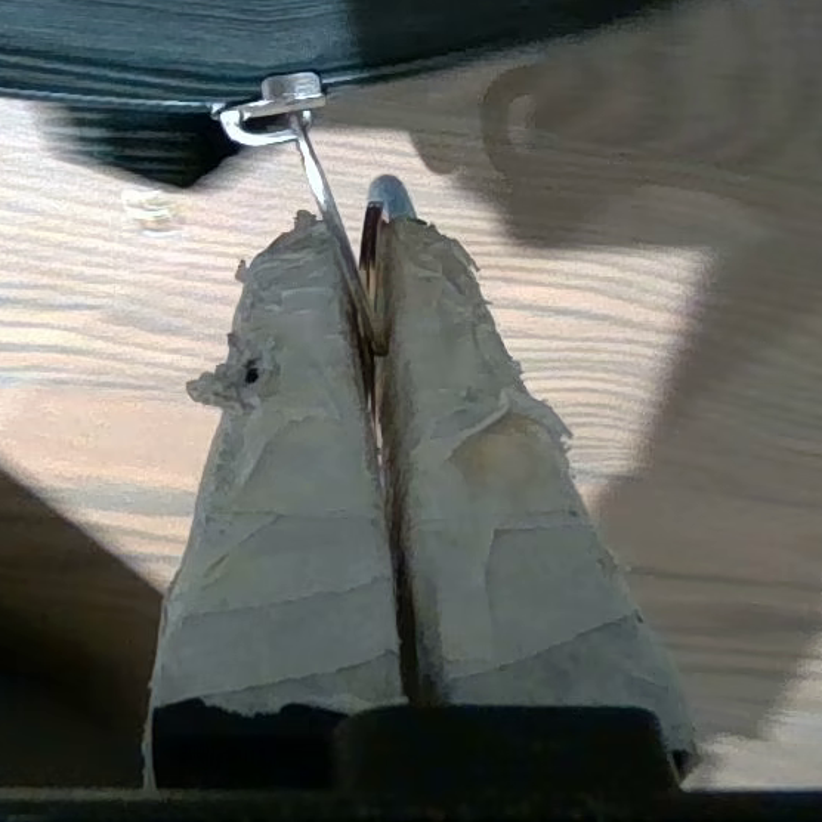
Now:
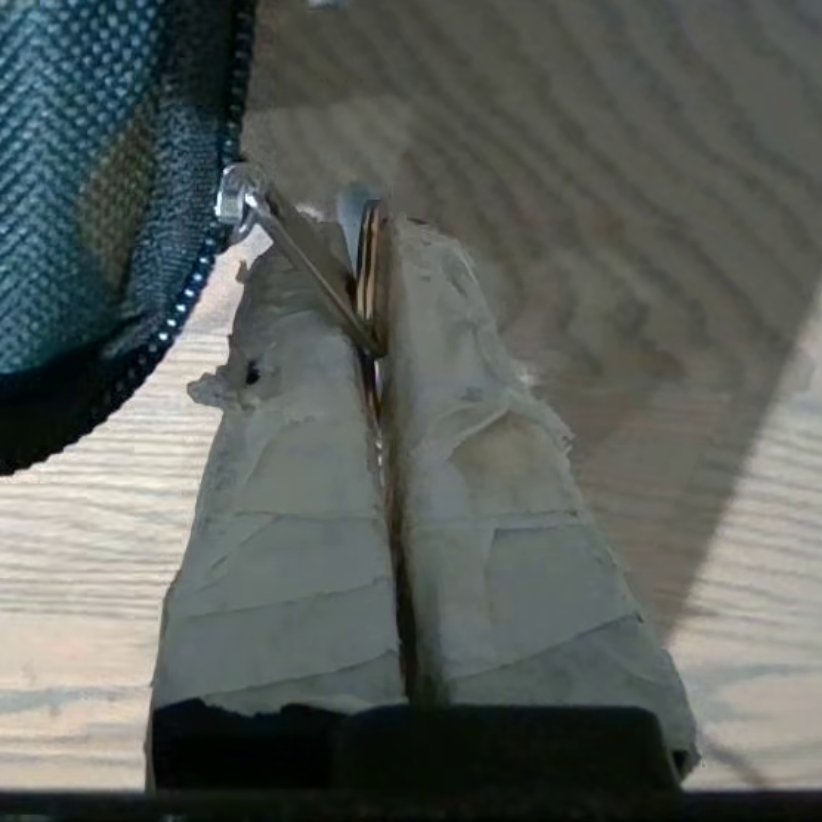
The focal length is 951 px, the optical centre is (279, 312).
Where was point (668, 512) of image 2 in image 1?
out of view
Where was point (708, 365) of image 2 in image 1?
out of view
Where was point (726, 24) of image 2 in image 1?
out of view
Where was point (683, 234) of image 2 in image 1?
out of view
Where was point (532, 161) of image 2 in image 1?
out of view
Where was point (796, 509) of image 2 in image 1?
out of view
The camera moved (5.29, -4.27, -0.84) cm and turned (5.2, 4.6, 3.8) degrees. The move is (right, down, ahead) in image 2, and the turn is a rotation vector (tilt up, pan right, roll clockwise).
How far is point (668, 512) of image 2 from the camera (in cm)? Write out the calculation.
Match in image 1: out of view, so can't triangulate
Estimated depth ~ 35.9 cm
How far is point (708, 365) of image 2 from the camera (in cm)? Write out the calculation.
Match in image 1: out of view, so can't triangulate
Estimated depth ~ 31.7 cm
